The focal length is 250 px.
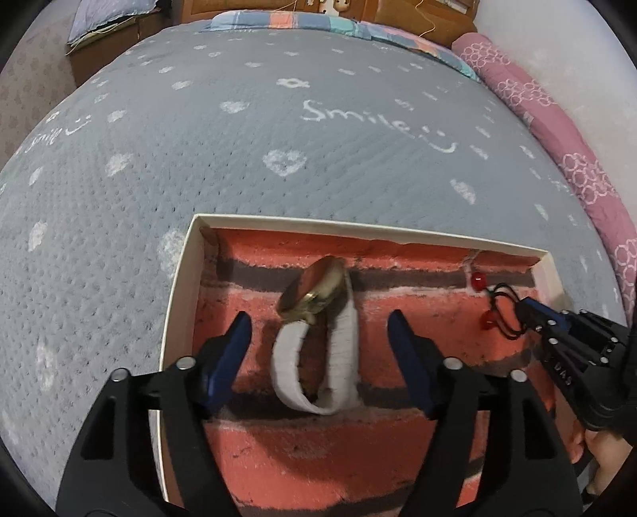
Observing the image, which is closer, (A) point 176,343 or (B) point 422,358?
(B) point 422,358

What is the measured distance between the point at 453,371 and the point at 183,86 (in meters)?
0.471

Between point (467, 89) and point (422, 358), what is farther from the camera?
point (467, 89)

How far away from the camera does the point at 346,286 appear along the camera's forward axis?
13.5 cm

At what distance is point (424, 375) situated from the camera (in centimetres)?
7.1

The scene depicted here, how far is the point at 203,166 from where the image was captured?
0.199 metres

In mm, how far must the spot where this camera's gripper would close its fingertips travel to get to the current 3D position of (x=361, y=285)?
43

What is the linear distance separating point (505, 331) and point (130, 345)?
28.4 centimetres

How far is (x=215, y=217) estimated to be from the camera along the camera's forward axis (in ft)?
0.430

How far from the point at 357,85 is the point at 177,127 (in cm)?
31.0

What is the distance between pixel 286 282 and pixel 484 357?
161mm

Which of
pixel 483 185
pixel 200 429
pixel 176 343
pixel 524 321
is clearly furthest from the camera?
pixel 483 185

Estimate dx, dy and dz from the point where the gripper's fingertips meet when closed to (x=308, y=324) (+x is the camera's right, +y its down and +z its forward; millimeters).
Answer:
(-4, -3, -22)

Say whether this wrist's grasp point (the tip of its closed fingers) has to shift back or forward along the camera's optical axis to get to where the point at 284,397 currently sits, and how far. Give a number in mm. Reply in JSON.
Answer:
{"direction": "back", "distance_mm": 34}

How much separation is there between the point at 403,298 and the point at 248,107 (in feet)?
0.925

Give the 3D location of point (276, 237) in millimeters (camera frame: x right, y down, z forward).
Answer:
(-25, -10, 147)

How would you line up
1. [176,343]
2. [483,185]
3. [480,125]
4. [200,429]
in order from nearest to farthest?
[200,429] < [176,343] < [483,185] < [480,125]

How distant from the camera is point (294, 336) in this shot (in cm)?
10.4

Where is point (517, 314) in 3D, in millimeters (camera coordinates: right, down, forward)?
(184, 57, 168)

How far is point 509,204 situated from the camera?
0.859 feet

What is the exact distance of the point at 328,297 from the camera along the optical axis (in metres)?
0.112

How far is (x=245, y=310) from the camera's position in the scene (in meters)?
0.139

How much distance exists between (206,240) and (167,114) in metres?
0.238

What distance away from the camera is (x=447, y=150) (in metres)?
0.293

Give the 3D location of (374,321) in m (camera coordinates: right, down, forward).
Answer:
(0.035, 0.043, 0.149)

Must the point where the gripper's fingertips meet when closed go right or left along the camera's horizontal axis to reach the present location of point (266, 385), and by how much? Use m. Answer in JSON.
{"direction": "left", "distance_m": 0.029}

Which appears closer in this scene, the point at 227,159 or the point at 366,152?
the point at 227,159
